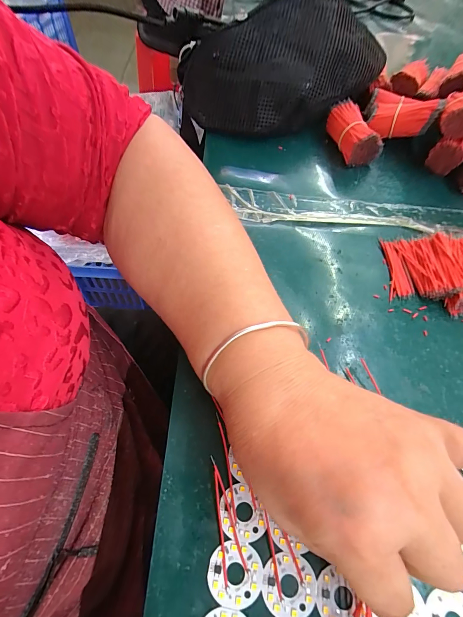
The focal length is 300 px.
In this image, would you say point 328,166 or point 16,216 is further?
point 328,166

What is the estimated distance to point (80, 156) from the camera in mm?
196

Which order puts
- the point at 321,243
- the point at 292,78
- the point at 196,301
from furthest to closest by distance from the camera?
the point at 292,78
the point at 321,243
the point at 196,301

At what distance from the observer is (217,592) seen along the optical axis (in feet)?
0.497

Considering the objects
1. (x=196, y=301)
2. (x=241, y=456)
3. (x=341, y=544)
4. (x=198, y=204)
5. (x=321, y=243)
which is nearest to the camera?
(x=341, y=544)

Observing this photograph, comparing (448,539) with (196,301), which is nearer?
(448,539)

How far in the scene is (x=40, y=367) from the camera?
6.59 inches

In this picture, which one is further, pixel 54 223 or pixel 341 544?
pixel 54 223

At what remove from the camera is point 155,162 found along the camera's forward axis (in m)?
0.209

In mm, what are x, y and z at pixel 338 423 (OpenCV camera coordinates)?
(50, 54, 137)

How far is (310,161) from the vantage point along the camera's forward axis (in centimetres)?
36.6

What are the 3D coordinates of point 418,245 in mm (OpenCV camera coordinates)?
(175, -56, 296)

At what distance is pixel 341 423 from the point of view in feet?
0.449

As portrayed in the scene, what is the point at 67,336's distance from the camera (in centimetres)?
18.9

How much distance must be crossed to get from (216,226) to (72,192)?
96 millimetres

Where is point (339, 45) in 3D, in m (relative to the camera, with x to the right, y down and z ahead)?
(0.119, -0.288, 0.370)

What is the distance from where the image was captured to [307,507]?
0.119 m

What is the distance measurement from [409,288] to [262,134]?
0.772ft

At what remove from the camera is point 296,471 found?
125mm

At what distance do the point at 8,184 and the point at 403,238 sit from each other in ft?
1.052

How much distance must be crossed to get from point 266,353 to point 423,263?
20.5 centimetres

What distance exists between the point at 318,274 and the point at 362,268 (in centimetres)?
4.3

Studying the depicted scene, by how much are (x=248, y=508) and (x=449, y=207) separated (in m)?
0.361
